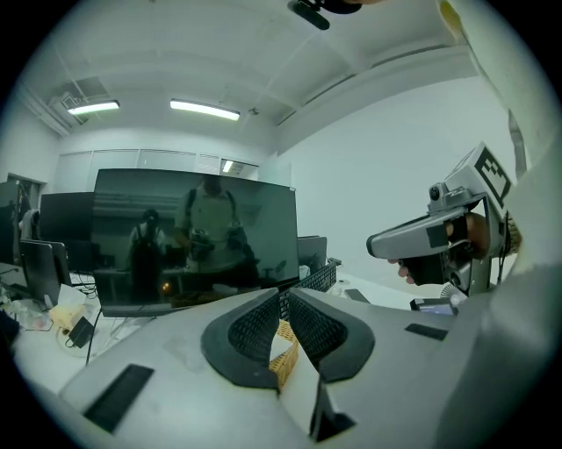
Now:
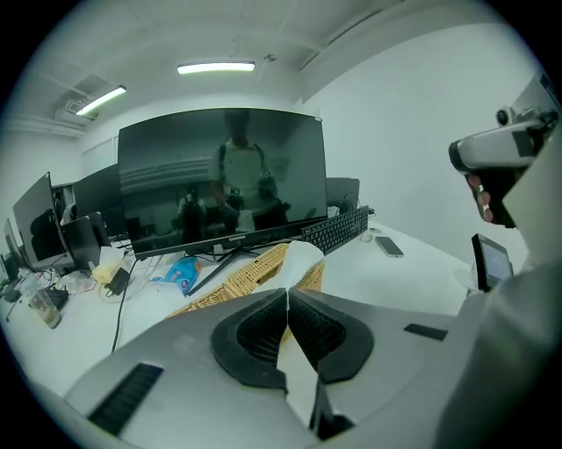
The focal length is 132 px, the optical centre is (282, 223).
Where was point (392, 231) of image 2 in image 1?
[360, 281]
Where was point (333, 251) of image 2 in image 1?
hidden
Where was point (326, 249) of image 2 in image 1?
hidden
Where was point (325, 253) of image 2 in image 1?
hidden
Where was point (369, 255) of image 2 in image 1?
hidden
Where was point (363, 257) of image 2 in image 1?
hidden
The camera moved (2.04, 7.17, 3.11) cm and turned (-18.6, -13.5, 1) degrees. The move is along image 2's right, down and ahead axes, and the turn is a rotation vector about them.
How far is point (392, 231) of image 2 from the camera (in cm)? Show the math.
Match in image 1: (360, 281)
Lens distortion: too large to triangulate
Estimated depth: about 57.8 cm
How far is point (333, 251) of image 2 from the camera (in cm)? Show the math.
Match in image 1: hidden, so can't triangulate
Estimated depth: about 46.5 cm
